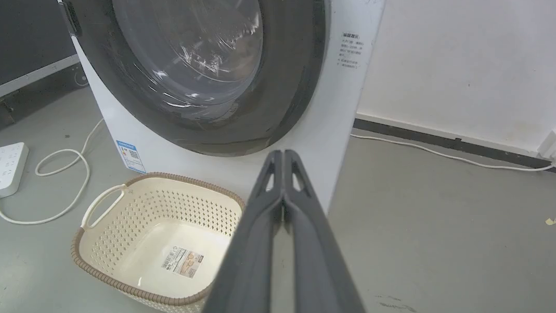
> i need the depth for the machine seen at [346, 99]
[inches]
15.6
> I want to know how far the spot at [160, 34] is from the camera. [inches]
19.3
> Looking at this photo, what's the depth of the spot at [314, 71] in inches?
13.1
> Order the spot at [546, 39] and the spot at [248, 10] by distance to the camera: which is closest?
spot at [248, 10]
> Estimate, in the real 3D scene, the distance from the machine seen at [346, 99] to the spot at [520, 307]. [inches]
24.7
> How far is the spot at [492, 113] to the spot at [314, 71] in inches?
33.2
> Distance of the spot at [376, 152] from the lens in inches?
37.2
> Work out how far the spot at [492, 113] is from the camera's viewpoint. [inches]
32.9
